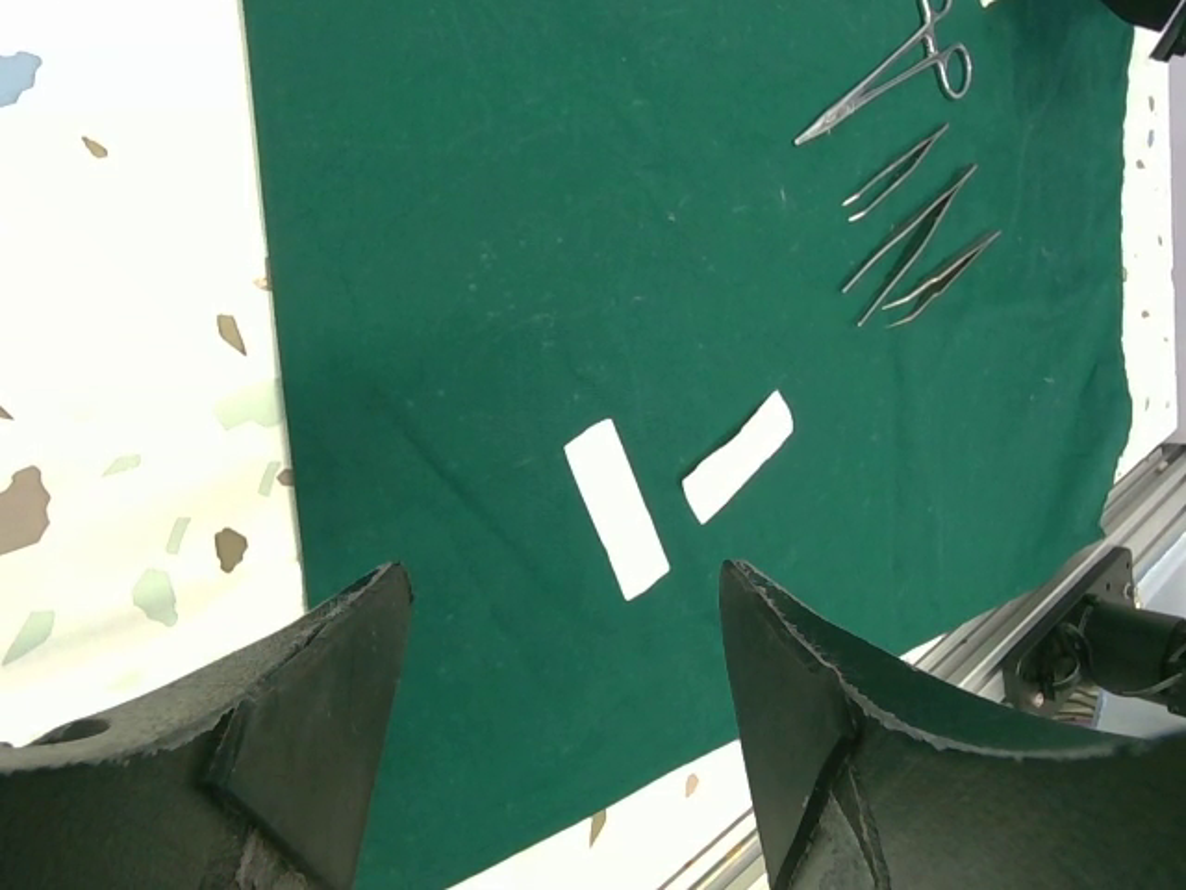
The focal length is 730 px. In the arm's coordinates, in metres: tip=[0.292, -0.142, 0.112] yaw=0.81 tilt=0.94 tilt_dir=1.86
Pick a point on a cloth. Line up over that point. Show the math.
Cloth: pixel (549, 221)
Going straight down, the gripper lands at: (398, 508)
Offset right in the picture ≈ 0.055 m
Offset up in the picture ≈ 0.098 m
Picture right, in the arm's axes = (cos(yaw), sin(yaw)) = (cos(0.81), sin(0.81)) = (0.689, 0.724)
Picture up, in the arm's axes = (-sin(yaw), cos(yaw)) = (-0.724, 0.689)
Move = offset right · picture right + offset up · picture up = 0.055 · (0.689, 0.724) + 0.098 · (-0.724, 0.689) = (-0.033, 0.107) m
New position = tip + move = (0.292, -0.142) + (-0.033, 0.107) = (0.259, -0.035) m
Distance to move = √((-0.033)² + 0.107²) = 0.112 m
Lined up before the move (within 0.02 m)? 0.112 ≥ 0.02, so no
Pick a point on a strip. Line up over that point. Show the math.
Strip: pixel (603, 473)
Going straight down, the gripper lands at: (398, 508)
Offset right in the picture ≈ 0.080 m
Offset up in the picture ≈ 0.007 m
Picture right, in the arm's axes = (cos(yaw), sin(yaw)) = (cos(0.81), sin(0.81)) = (0.689, 0.724)
Picture up, in the arm's axes = (-sin(yaw), cos(yaw)) = (-0.724, 0.689)
Move = offset right · picture right + offset up · picture up = 0.080 · (0.689, 0.724) + 0.007 · (-0.724, 0.689) = (0.050, 0.063) m
New position = tip + move = (0.292, -0.142) + (0.050, 0.063) = (0.342, -0.079) m
Distance to move = √(0.050² + 0.063²) = 0.080 m
Lined up before the move (within 0.02 m)? 0.080 ≥ 0.02, so no
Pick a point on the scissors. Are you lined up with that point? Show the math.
Scissors: pixel (862, 93)
Going straight down, the gripper lands at: (398, 508)
Offset right in the picture ≈ 0.231 m
Offset up in the picture ≈ 0.185 m
Picture right, in the arm's axes = (cos(yaw), sin(yaw)) = (cos(0.81), sin(0.81)) = (0.689, 0.724)
Picture up, in the arm's axes = (-sin(yaw), cos(yaw)) = (-0.724, 0.689)
Move = offset right · picture right + offset up · picture up = 0.231 · (0.689, 0.724) + 0.185 · (-0.724, 0.689) = (0.025, 0.295) m
New position = tip + move = (0.292, -0.142) + (0.025, 0.295) = (0.317, 0.153) m
Distance to move = √(0.025² + 0.295²) = 0.296 m
Lined up (within 0.02 m)? 0.296 ≥ 0.02, so no
